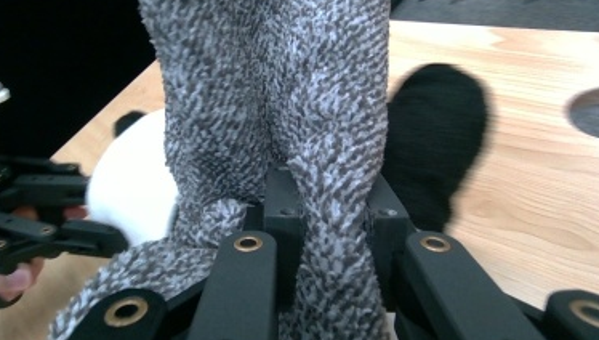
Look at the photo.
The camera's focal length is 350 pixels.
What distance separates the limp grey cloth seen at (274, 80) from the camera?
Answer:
Approx. 94mm
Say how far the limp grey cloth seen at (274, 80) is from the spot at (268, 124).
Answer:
Approx. 13mm
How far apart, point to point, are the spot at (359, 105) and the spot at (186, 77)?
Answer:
Approx. 46mm
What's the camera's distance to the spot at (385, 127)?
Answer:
Approx. 87mm
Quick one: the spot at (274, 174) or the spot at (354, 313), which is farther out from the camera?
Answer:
The spot at (274, 174)
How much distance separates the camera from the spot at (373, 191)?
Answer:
Approx. 85mm
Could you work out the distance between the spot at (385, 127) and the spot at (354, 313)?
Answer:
Approx. 44mm
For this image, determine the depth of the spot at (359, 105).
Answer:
Approx. 83mm
